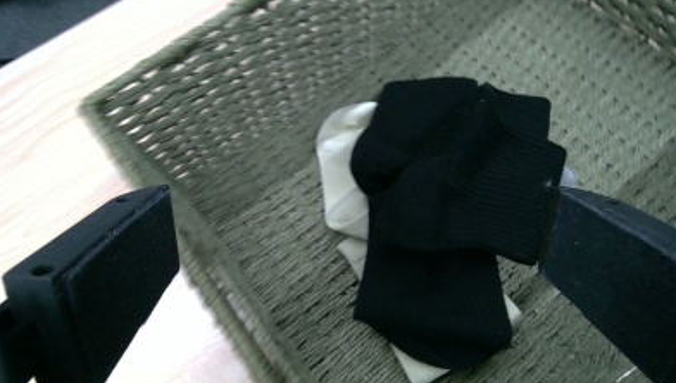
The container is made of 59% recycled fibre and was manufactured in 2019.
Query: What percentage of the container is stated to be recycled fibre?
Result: 59%
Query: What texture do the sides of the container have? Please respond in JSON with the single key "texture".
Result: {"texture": "woven"}
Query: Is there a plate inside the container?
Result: No, there is not.
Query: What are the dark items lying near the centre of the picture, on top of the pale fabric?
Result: They are black socks.
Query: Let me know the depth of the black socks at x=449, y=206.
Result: about 204 millimetres
